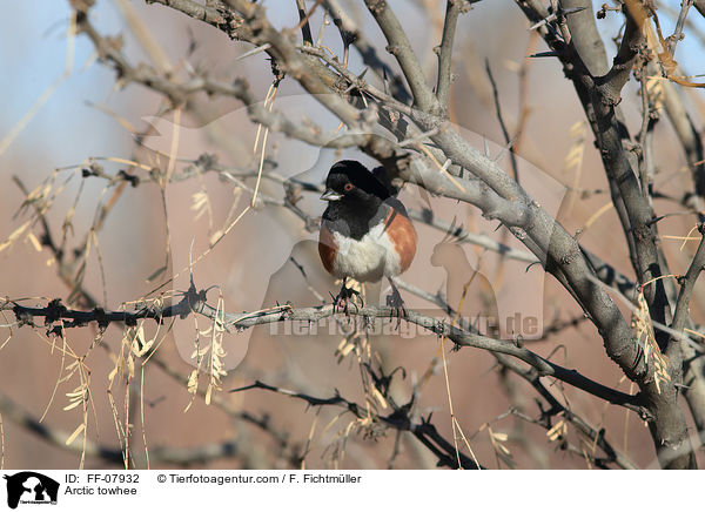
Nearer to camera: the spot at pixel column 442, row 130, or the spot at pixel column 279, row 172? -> spot at pixel column 442, row 130
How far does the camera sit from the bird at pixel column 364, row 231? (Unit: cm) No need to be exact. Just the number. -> 70
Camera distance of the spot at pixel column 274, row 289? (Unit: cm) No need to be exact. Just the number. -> 74
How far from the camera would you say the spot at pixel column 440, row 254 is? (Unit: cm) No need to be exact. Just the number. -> 72
